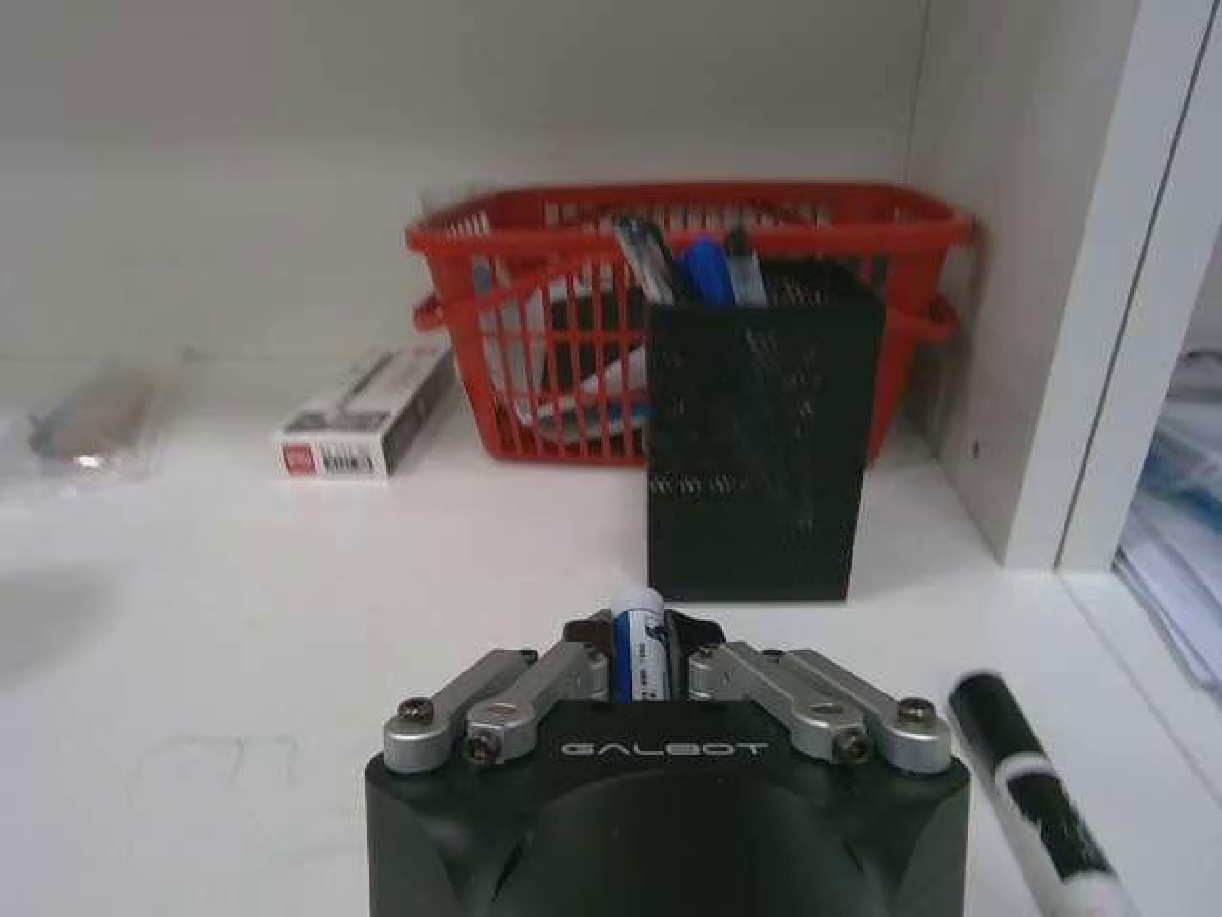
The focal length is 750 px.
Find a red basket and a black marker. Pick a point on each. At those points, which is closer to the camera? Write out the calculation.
Red basket: at (573, 316), depth ≈ 32.1 cm
Black marker: at (1032, 812), depth ≈ 17.3 cm
Depths: 17.3 < 32.1
Answer: black marker
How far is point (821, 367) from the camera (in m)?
0.228
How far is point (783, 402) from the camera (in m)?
0.234
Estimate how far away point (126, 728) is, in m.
0.225
